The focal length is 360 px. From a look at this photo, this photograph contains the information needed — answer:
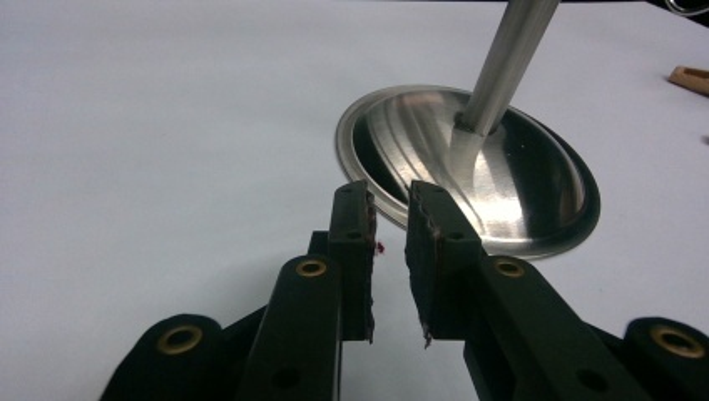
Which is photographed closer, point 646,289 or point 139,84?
point 646,289

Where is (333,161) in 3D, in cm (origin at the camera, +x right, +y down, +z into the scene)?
(-1.0, -2.0, 18.4)

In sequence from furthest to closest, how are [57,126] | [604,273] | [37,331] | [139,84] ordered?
[139,84] > [57,126] > [604,273] > [37,331]

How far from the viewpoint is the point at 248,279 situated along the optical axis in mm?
130

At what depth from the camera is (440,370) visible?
0.116m

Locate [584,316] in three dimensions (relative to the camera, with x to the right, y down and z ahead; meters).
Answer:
(0.088, 0.044, 0.137)

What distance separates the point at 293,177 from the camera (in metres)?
0.171

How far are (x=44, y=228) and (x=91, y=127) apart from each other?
0.214 feet

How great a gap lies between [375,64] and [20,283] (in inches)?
9.22

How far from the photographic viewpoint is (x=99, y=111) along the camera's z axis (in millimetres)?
187

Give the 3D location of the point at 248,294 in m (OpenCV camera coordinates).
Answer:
(-0.036, 0.033, 0.126)

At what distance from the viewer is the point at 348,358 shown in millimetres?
115

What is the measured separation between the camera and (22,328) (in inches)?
4.27

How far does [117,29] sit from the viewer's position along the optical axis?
0.255m

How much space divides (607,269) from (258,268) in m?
0.147

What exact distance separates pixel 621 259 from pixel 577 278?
29mm

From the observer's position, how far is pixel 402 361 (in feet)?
0.381

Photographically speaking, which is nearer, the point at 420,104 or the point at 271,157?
the point at 271,157

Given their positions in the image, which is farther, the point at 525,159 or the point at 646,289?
the point at 525,159

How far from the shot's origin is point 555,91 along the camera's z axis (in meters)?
0.279

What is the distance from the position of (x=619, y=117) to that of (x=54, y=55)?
14.93 inches

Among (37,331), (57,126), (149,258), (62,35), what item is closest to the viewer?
(37,331)

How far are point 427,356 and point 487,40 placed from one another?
313mm
